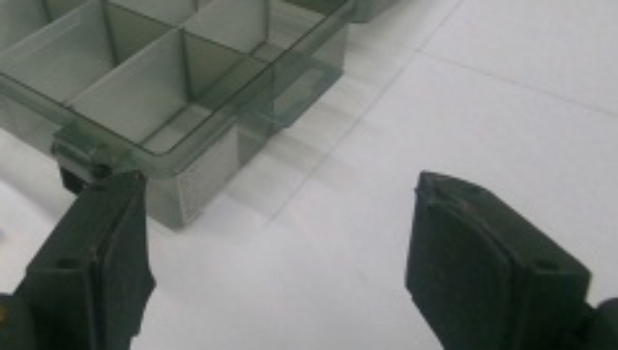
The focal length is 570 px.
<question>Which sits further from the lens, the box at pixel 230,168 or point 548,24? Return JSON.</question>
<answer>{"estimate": "point 548,24"}</answer>
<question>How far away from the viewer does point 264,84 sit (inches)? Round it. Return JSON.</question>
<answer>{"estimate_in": 8}</answer>
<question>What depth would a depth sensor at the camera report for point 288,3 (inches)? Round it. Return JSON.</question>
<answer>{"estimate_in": 11}</answer>
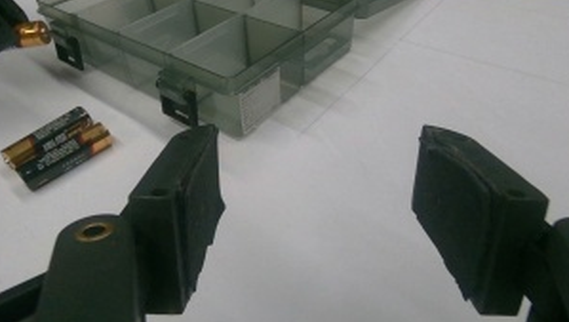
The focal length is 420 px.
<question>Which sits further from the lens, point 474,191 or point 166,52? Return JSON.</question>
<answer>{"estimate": "point 166,52"}</answer>
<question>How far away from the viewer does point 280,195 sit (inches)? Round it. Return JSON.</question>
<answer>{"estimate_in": 8}</answer>
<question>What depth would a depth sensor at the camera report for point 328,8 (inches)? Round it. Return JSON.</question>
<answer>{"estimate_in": 12}</answer>
